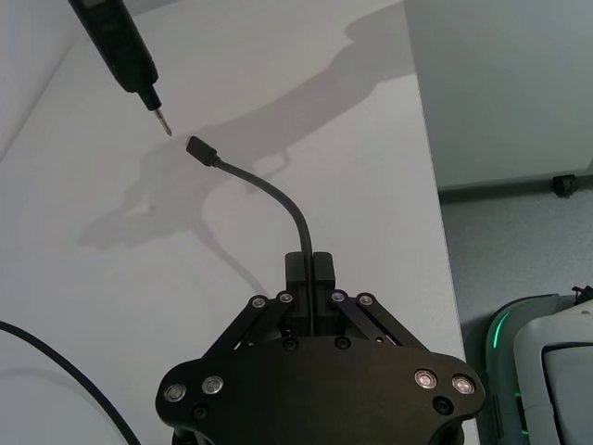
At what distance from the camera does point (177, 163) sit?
1.246 ft

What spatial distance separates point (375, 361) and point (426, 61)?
0.950m

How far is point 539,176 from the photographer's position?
1220mm

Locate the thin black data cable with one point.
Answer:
(303, 236)

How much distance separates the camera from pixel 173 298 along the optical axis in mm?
284

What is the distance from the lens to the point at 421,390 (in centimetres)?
9.5

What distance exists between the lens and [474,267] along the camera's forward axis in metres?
1.228

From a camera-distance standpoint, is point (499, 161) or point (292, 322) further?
point (499, 161)

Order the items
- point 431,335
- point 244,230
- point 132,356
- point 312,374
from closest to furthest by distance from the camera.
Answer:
point 312,374 → point 431,335 → point 132,356 → point 244,230

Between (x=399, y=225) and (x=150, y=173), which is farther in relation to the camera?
(x=150, y=173)

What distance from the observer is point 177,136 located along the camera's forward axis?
407mm

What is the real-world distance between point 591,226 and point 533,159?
1.095ft

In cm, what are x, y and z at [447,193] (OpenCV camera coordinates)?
(58.9, -11.9, 141.5)

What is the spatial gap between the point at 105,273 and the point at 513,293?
1208 mm

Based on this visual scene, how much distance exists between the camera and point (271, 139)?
1.180 feet

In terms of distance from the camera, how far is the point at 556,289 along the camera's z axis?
1130mm

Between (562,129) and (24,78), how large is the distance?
1293mm

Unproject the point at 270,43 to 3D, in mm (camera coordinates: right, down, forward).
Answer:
(-33, -236, 474)
